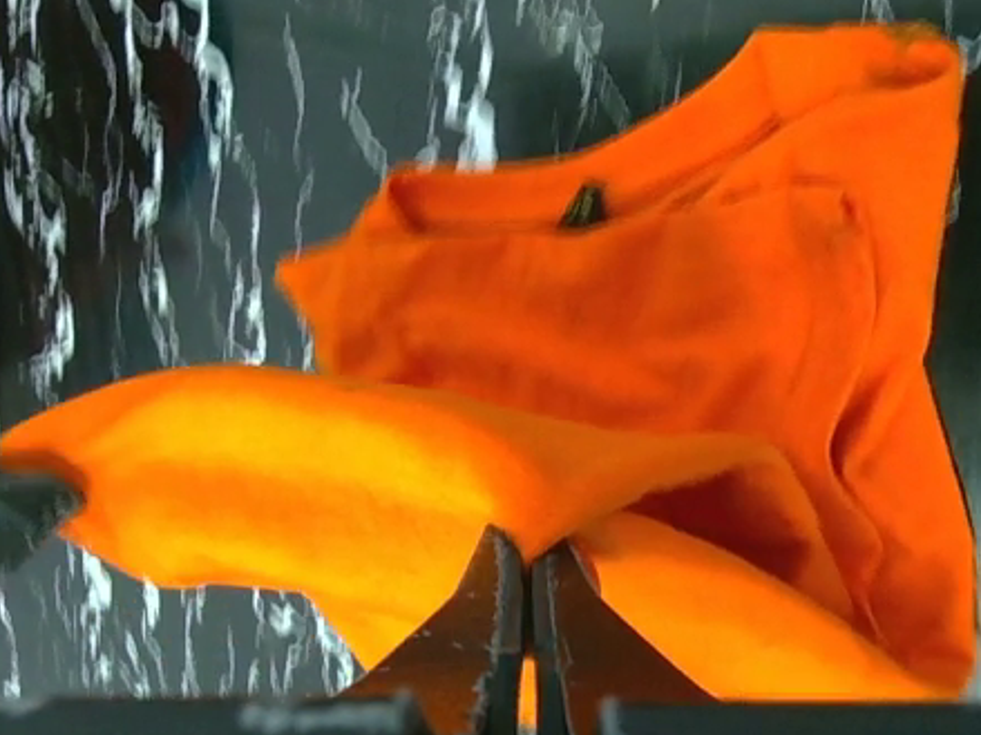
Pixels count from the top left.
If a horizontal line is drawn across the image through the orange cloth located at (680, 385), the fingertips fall below it.
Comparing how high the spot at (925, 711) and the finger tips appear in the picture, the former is lower.
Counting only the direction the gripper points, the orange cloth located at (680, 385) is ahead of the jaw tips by 9.8 centimeters.
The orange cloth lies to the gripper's right.
